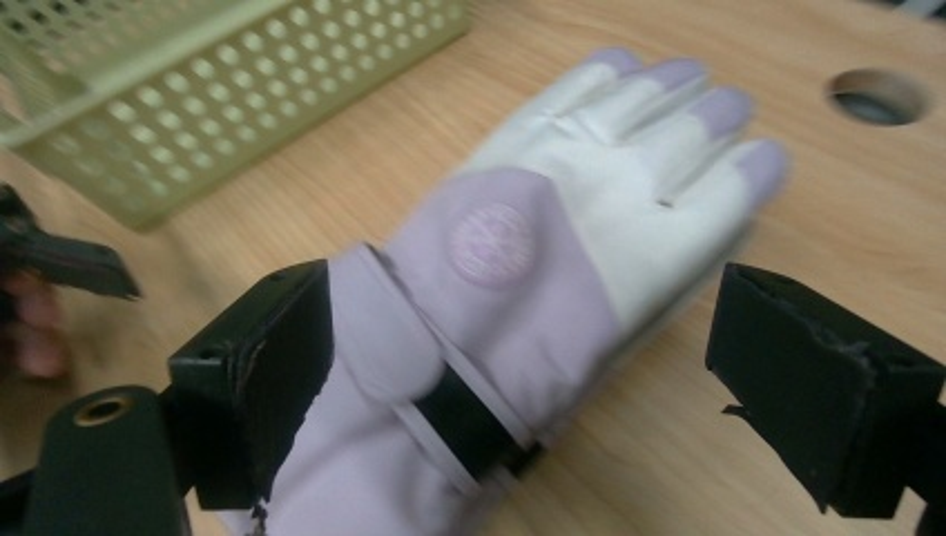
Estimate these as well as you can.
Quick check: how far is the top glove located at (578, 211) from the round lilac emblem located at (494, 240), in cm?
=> Looks like 3.4 cm.
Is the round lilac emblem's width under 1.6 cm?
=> No
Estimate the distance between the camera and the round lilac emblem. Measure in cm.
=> Estimated at 16.1 cm.
